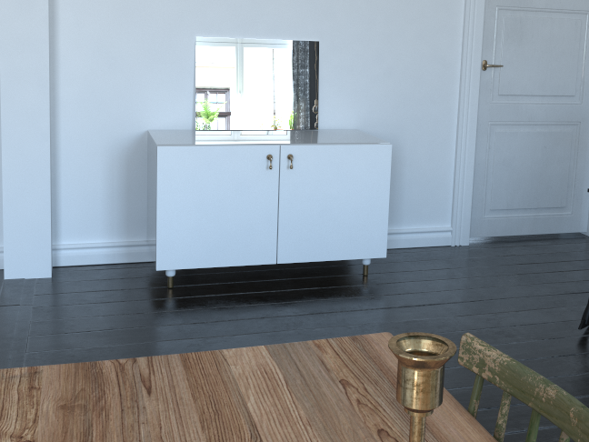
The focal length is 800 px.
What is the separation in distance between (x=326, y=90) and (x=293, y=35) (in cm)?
37

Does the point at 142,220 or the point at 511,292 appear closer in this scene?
the point at 511,292

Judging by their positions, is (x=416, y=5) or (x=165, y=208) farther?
(x=416, y=5)

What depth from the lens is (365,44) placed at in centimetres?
455

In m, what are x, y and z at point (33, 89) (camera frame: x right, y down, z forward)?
(-1.28, -0.65, 3.97)

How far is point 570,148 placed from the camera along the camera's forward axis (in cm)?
513

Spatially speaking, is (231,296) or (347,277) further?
(347,277)

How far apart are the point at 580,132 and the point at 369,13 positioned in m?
1.69

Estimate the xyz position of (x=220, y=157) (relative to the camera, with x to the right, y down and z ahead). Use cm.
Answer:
(-36, -31, 392)

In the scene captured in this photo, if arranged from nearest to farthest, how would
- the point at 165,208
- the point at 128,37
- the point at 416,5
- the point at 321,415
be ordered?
the point at 321,415, the point at 165,208, the point at 128,37, the point at 416,5

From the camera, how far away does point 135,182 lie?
14.5 feet

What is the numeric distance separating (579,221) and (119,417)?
178 inches

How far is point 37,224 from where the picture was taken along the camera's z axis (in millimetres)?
4136

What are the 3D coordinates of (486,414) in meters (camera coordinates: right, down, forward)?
(0.68, 0.68, 2.87)

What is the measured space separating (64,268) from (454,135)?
2.37 meters

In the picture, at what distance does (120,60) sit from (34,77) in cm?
47

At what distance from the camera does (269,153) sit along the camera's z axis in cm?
398

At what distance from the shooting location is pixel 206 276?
4.29 m

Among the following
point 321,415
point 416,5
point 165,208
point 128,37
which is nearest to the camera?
point 321,415

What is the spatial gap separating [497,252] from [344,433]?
3.78 m

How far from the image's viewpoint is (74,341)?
11.3 feet

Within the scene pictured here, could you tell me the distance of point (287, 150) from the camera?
4.00 metres

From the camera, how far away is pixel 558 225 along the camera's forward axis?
525 cm
